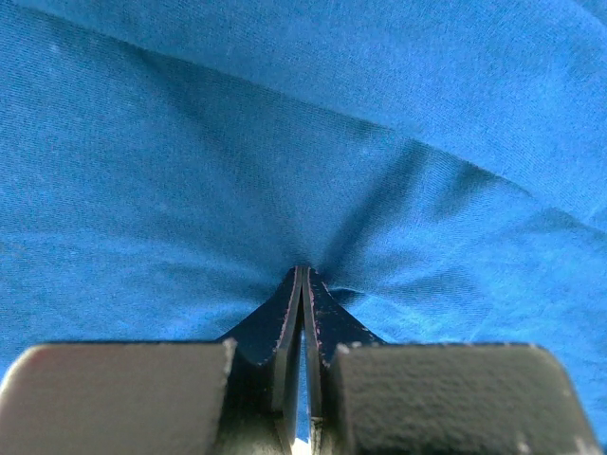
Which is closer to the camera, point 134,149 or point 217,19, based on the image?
point 217,19

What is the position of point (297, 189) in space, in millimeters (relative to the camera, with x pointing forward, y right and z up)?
(129, -2, 15)

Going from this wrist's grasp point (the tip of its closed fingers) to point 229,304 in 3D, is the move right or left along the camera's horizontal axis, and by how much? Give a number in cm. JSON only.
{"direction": "left", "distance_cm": 2.8}

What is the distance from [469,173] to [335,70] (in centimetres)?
5.9

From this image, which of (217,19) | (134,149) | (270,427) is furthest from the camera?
(134,149)

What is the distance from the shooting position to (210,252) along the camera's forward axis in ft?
0.457

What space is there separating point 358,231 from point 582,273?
0.344 ft

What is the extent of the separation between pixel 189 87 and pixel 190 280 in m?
0.071

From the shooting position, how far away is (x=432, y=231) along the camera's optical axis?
0.136 meters

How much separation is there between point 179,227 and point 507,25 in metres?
0.121

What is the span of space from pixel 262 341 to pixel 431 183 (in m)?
0.083

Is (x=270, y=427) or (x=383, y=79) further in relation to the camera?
(x=383, y=79)

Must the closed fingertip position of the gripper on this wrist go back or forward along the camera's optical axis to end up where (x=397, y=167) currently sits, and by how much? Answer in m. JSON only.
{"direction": "back", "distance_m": 0.022}

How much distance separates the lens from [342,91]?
0.113 m

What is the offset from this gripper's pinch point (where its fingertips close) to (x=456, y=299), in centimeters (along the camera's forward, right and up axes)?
(0.5, 6.5, -1.0)

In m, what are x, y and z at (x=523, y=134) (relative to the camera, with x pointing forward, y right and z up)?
(0.120, 0.072, 0.032)

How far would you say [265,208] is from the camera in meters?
0.133

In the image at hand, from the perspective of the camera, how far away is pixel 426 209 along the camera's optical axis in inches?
5.17

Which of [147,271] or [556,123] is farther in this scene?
[147,271]

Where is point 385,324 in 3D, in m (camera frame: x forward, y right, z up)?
(0.164, 0.036, -0.040)

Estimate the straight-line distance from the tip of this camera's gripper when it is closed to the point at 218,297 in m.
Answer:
0.033

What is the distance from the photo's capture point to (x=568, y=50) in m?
0.110

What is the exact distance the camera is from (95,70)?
0.109 meters

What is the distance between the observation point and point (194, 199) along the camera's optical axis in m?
0.130

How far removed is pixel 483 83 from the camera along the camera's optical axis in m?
0.112

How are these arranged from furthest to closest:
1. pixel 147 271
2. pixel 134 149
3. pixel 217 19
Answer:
pixel 147 271, pixel 134 149, pixel 217 19

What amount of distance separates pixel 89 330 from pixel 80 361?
0.478 ft
